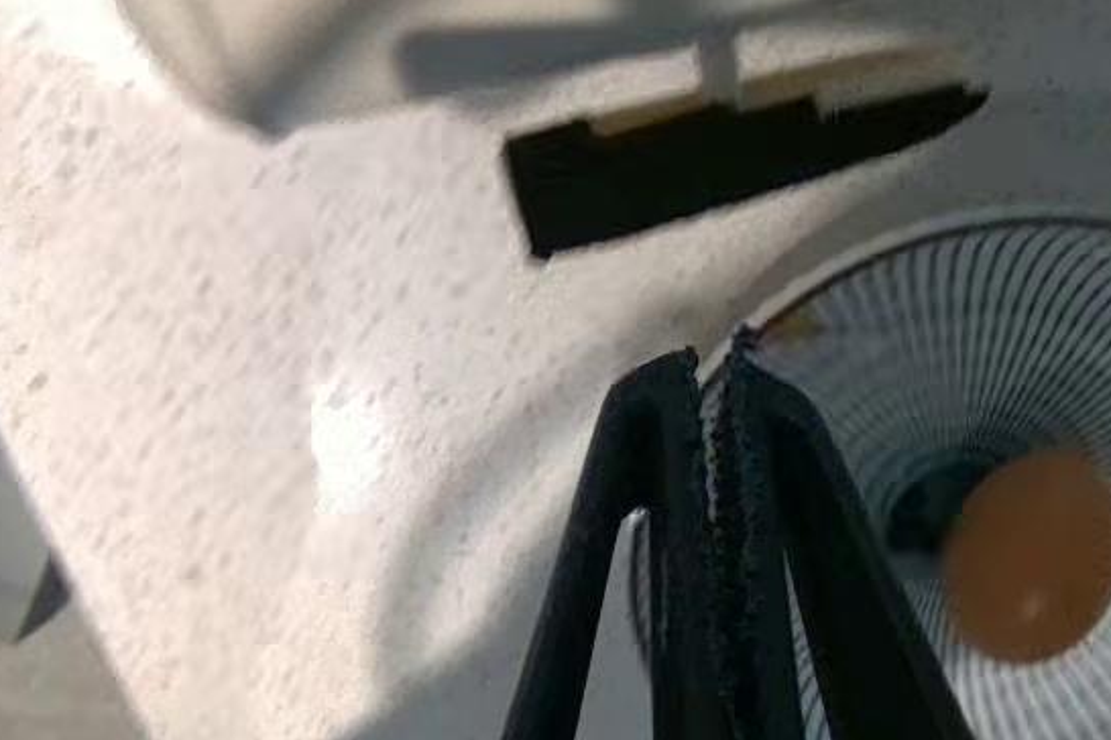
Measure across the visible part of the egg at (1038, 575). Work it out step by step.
True size: about 4.8 cm
Edge pixels: (1015, 458), (1054, 653)
Apparent size = sqrt((1054 - 1015)^2 + (653 - 458)^2) = 199 px
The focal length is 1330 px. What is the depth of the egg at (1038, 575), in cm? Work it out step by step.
Depth = focal length * true size / apparent size = 1330 * 4.8 / 199 = 32.1 cm
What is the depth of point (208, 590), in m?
0.360
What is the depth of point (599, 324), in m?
0.321
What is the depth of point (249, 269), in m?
0.306
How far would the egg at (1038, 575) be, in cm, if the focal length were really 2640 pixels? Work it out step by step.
Depth = focal length * true size / apparent size = 2640 * 4.8 / 199 = 63.7 cm
